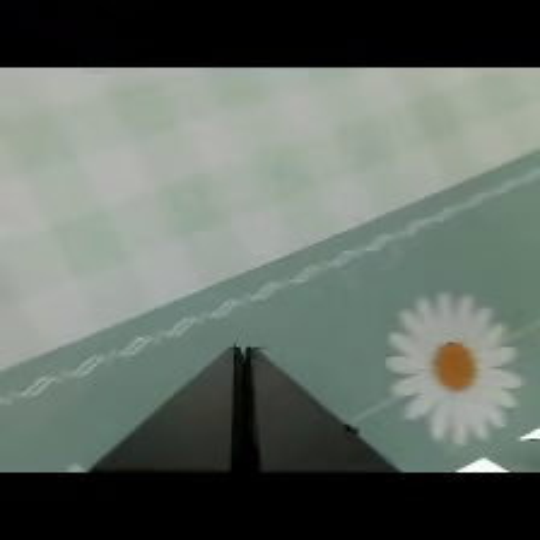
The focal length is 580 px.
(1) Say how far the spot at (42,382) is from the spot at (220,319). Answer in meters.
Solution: 0.127 meters
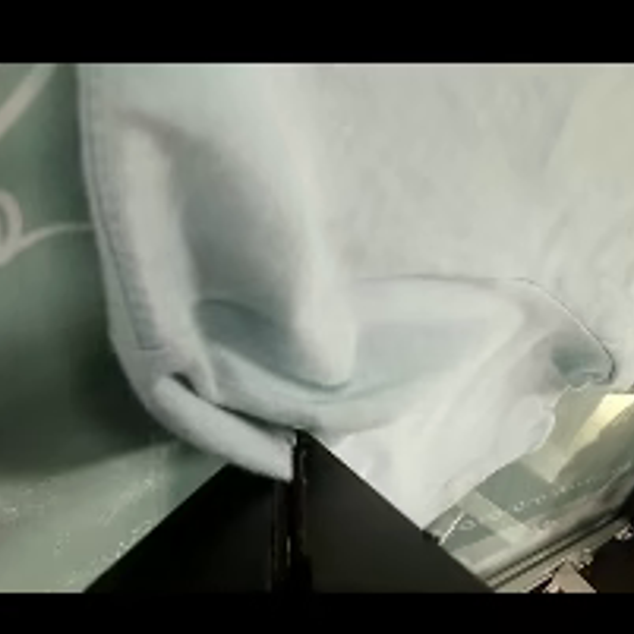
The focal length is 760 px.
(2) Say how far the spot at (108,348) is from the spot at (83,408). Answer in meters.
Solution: 0.013 meters
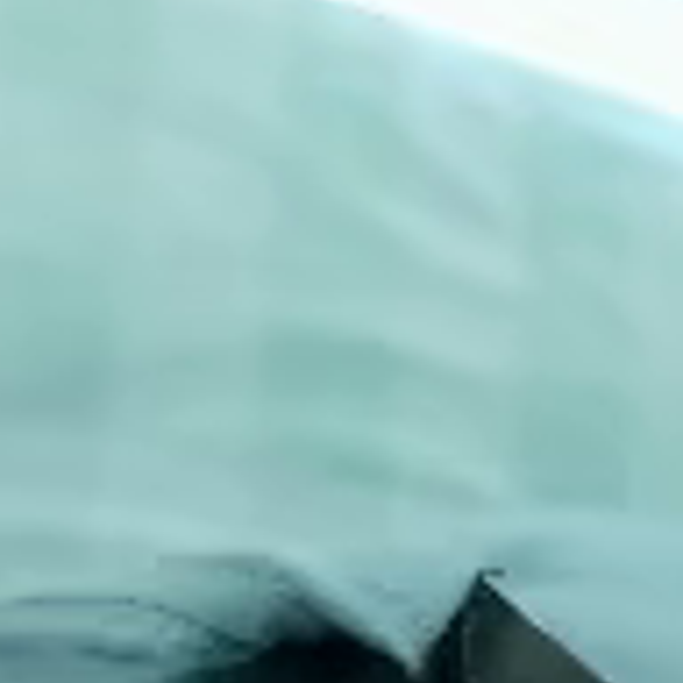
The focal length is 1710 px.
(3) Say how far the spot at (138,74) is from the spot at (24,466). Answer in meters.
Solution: 0.105 meters
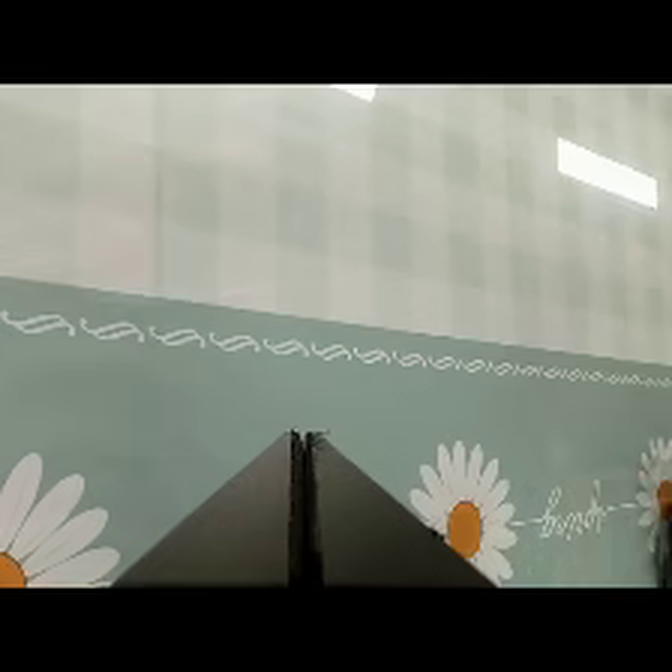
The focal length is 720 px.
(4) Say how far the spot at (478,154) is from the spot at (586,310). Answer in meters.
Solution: 0.183 meters
